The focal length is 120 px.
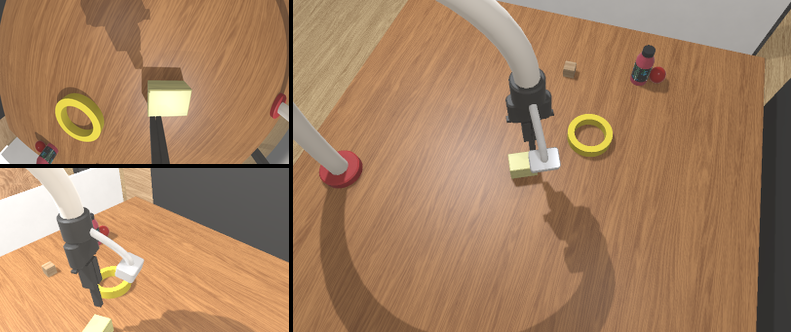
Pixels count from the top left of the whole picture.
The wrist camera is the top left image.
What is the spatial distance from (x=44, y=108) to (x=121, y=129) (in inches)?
8.11

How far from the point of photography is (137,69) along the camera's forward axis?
0.626ft

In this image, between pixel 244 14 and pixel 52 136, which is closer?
pixel 244 14

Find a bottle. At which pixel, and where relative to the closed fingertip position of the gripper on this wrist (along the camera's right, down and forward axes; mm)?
(47,154), offset (-302, 176, 105)

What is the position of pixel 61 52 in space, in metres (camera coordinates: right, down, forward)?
(-0.154, -0.055, 0.180)

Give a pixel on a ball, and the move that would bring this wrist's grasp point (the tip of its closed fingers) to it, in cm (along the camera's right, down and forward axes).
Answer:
(39, 146), offset (-34.6, 16.3, 11.7)

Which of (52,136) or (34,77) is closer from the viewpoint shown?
(34,77)

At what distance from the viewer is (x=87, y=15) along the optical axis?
0.527 feet

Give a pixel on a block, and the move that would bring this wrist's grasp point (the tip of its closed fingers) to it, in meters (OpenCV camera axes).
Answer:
[168, 98], offset (0.021, -0.020, 0.037)

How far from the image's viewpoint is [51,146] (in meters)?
0.258

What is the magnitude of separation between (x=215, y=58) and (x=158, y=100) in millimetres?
127

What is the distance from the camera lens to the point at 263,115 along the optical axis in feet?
0.757

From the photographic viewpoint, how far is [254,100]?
0.695 ft

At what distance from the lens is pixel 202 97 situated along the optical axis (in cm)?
20.7

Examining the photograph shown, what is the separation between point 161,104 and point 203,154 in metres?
0.247

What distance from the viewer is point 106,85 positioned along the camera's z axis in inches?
7.89

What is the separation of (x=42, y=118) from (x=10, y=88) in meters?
0.170

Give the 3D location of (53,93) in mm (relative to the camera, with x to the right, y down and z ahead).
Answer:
(-197, 25, 208)

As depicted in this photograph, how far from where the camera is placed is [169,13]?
161 mm
